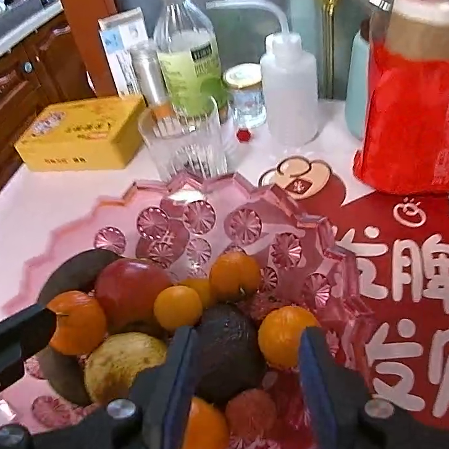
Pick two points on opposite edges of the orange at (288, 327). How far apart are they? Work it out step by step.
Real span ≈ 4.2 cm
Edges: (268, 363), (300, 307)
Span in pixels = √((300 − 268)² + (363 − 307)²) = 64 px
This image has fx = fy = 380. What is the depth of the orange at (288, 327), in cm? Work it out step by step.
Distance from the camera = focal length × real span ÷ span in pixels = 380 × 4.2 ÷ 64 = 24.9 cm
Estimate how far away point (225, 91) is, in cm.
43.7
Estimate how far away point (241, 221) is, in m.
0.313
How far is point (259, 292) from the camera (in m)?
0.279
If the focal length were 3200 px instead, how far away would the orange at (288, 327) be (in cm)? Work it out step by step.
Distance from the camera = focal length × real span ÷ span in pixels = 3200 × 4.2 ÷ 64 = 210.0 cm
